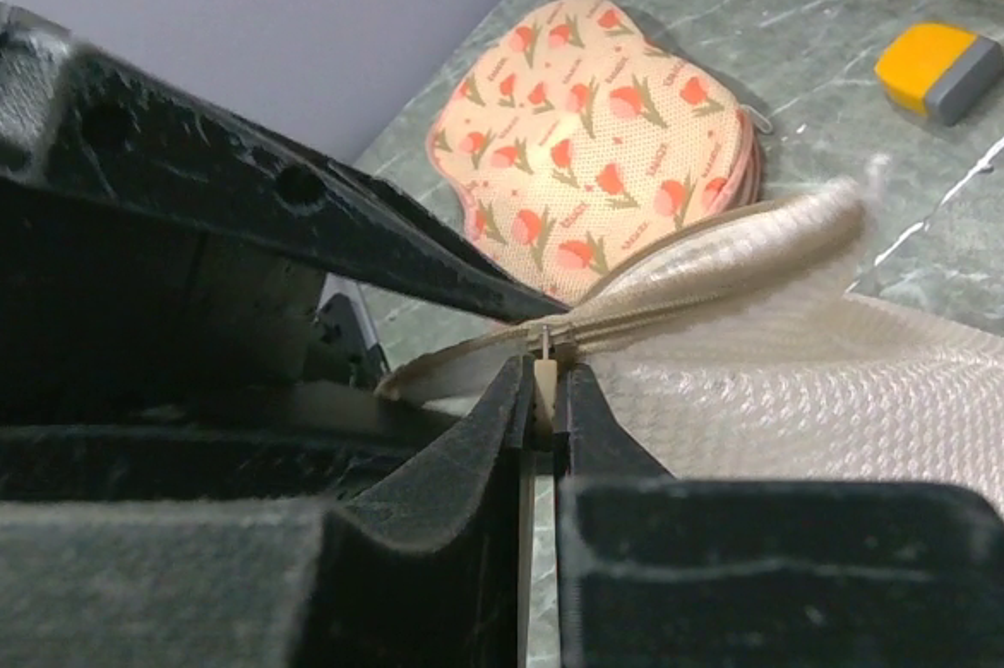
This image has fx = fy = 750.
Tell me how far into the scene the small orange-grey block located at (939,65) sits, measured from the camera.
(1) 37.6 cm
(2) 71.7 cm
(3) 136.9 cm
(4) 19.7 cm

1

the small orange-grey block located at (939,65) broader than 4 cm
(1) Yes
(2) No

1

